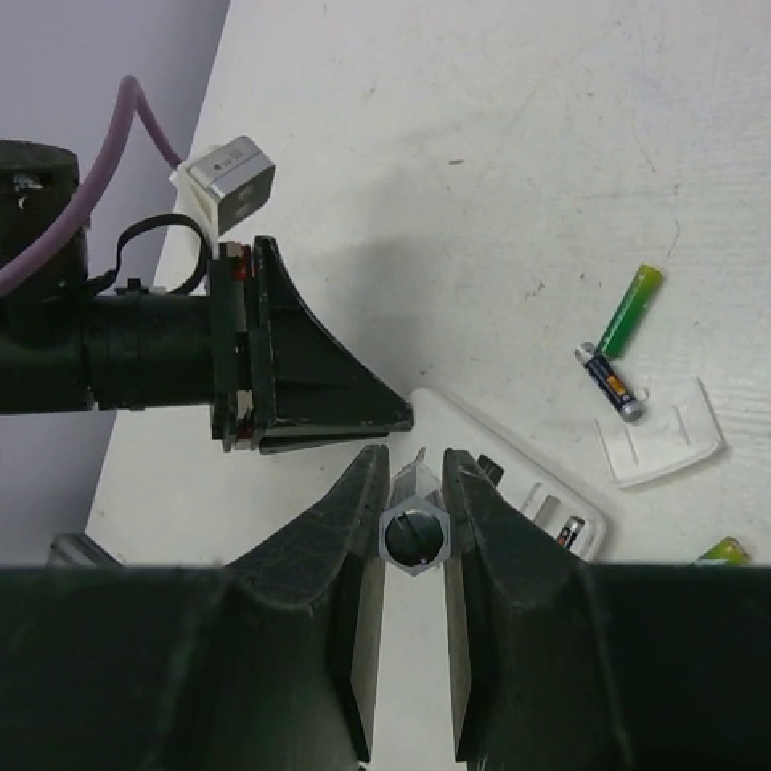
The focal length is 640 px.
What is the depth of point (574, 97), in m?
0.336
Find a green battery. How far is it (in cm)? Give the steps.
Pixel: (646, 281)
Opposite edges: (606, 357), (654, 266)
Size in pixels = √((654 − 606)² + (357 − 266)²) = 103 px
Physical size ≈ 4.4 cm
Distance = focal length × physical size / size in pixels = 640 × 4.4 / 103 = 27.3 cm
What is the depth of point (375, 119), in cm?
45.2
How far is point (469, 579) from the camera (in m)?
0.079
